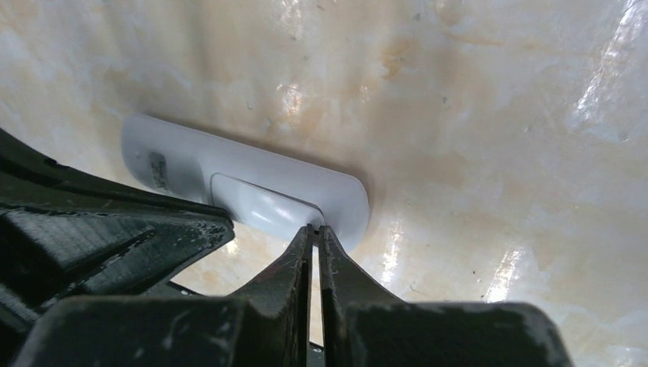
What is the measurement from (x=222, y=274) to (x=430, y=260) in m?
0.156

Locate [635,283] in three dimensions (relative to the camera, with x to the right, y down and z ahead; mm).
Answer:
(121, 39, 128)

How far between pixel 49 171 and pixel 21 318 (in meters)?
0.058

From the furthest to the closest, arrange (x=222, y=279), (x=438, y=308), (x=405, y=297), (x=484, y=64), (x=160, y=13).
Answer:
1. (x=222, y=279)
2. (x=405, y=297)
3. (x=160, y=13)
4. (x=484, y=64)
5. (x=438, y=308)

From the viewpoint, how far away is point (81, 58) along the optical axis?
187 millimetres

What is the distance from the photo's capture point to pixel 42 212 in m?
0.121

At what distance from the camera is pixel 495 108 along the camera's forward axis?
0.116 m

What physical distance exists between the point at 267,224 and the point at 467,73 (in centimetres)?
10.4

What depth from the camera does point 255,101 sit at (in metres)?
0.155

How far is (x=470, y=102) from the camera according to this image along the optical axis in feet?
0.390

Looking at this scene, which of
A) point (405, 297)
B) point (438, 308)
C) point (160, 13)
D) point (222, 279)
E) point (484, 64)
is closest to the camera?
point (438, 308)

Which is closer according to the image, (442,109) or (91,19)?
(442,109)

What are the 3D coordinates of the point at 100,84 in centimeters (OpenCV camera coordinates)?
(-12.9, -5.7, 19.2)

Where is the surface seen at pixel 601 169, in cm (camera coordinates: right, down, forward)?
(9.5, -0.5, 11.3)

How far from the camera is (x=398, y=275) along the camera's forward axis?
177 mm

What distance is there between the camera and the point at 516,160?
4.82 inches

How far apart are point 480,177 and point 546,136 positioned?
0.027 m

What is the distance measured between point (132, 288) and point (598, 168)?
195 mm

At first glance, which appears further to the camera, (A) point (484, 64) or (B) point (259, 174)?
(B) point (259, 174)

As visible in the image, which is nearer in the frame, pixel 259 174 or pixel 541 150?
pixel 541 150

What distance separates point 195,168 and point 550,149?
15.1 cm

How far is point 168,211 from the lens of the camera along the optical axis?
150 mm

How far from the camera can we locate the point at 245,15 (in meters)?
0.135
